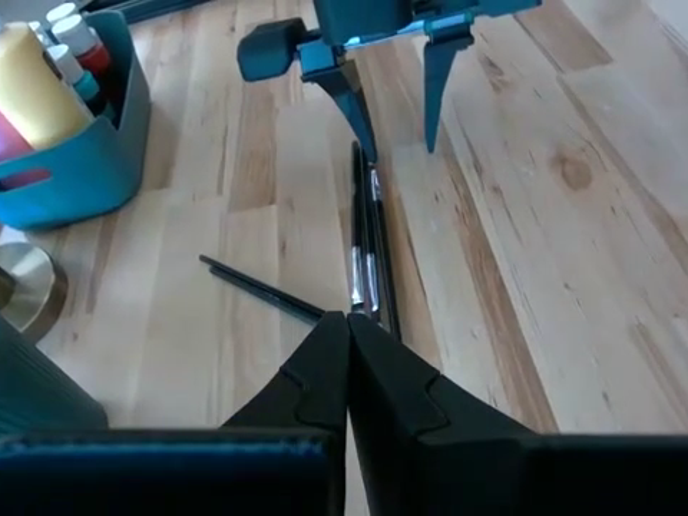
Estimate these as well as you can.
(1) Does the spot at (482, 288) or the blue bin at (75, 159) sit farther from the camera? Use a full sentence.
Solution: Between the spot at (482, 288) and the blue bin at (75, 159), the one lying at greater depth is the blue bin at (75, 159).
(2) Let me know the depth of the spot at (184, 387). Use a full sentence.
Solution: The distance between the lens and the spot at (184, 387) is 26.3 centimeters.
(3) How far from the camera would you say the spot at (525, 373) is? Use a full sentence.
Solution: The spot at (525, 373) has a depth from the camera of 23.7 centimeters.
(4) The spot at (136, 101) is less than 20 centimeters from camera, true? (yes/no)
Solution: No.
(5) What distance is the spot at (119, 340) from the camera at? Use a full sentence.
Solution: From where the picture was taken, the spot at (119, 340) is about 29.1 centimeters away.
